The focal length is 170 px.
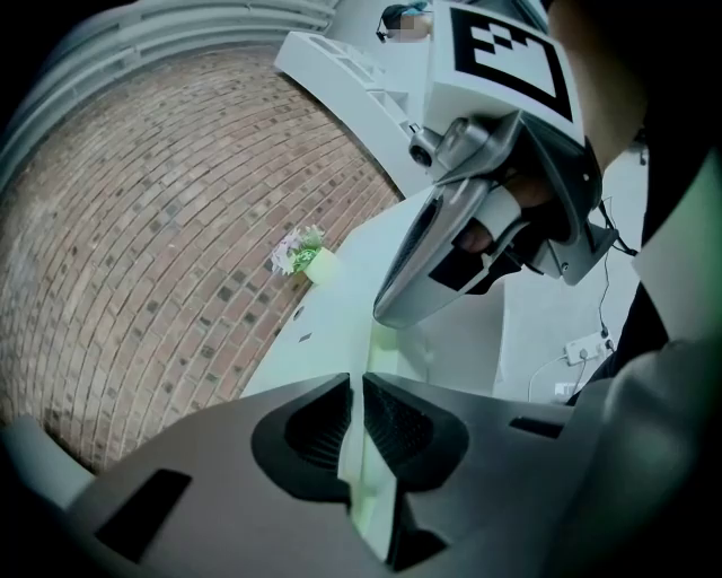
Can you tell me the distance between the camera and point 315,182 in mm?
727

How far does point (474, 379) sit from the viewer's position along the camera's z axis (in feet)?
0.39

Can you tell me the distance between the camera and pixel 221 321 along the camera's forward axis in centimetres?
46.4

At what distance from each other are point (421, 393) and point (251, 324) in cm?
60.6

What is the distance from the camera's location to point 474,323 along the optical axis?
151mm

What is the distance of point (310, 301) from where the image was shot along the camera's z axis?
52.8 centimetres

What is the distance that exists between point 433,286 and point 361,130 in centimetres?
119.1

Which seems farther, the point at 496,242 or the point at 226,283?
the point at 226,283

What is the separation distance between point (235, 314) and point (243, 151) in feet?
2.19

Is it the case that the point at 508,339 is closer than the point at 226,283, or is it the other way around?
the point at 508,339

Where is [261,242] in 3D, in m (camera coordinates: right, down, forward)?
(-0.359, -0.170, 0.568)

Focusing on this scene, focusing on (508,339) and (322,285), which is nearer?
(508,339)

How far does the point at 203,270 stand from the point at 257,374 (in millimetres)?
381

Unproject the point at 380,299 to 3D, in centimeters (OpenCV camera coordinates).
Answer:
(1.5, 0.8, 11.6)

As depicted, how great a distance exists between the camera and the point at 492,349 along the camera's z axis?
0.12 metres

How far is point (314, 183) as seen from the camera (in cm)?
72.4

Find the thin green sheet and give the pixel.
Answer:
[378, 351]

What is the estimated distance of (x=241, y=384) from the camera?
0.47m
